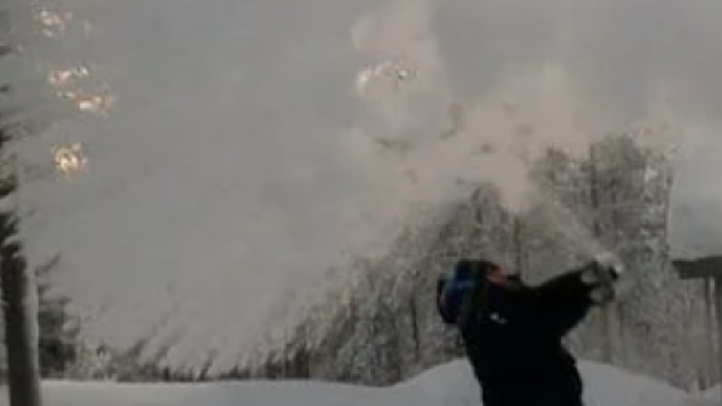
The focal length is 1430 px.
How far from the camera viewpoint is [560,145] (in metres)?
8.37

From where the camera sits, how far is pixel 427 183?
26.6ft

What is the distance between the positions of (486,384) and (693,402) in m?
11.0

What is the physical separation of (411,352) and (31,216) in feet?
70.9

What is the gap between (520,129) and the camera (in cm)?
821

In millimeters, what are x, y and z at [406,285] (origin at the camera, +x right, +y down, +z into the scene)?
(304, 543, 9428)

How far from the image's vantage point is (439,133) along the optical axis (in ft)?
26.3

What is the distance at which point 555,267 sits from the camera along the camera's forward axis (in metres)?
8.53

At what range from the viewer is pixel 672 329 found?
53.4ft

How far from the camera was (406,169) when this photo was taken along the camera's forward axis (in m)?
7.98

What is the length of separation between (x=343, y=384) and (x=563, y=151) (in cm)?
1548

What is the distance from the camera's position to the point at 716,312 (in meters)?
15.6

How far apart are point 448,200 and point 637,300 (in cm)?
685

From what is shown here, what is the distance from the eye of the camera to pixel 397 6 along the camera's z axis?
309 inches

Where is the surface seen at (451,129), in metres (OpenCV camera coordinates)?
(0.51, -0.42, 8.04)

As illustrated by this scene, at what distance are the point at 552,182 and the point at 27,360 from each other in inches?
397

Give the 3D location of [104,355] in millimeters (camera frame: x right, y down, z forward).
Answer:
(-1742, 1042, 10116)

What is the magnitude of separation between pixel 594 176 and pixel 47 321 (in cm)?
2095
